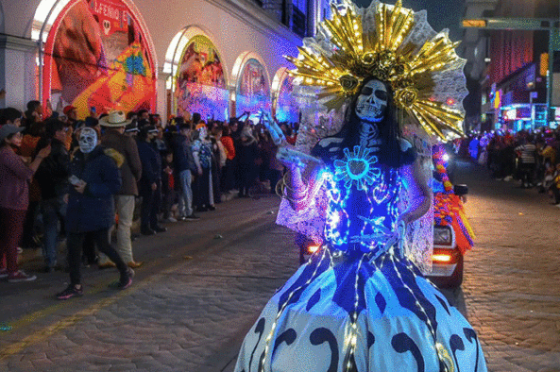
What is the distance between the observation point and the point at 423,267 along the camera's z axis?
397cm

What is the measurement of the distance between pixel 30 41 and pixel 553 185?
13569 mm

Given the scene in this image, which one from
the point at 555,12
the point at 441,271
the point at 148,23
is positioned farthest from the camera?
the point at 555,12

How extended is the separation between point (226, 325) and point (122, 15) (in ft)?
35.0

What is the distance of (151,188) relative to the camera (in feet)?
37.4

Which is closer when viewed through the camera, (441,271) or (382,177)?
(382,177)

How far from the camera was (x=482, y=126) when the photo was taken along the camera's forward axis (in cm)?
7164

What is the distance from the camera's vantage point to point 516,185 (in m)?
23.8

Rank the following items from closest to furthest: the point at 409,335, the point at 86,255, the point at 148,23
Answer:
the point at 409,335 → the point at 86,255 → the point at 148,23

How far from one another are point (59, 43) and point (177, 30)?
5.47 m

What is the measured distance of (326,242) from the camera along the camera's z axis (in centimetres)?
367

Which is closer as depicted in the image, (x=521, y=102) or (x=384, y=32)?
(x=384, y=32)

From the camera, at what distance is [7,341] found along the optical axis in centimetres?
597

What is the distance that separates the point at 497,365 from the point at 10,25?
377 inches

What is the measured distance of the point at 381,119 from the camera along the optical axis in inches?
146

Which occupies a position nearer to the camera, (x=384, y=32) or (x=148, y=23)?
(x=384, y=32)

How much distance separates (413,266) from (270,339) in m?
0.88

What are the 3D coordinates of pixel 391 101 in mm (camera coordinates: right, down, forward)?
(634, -481, 3726)

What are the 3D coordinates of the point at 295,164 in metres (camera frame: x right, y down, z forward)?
(0.09, -0.12, 3.68)

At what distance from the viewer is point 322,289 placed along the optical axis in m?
3.42

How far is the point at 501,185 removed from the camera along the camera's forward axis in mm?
23884

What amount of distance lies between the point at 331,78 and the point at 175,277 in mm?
4934

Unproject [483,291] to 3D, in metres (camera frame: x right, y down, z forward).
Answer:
(2.35, 1.22, 7.54)
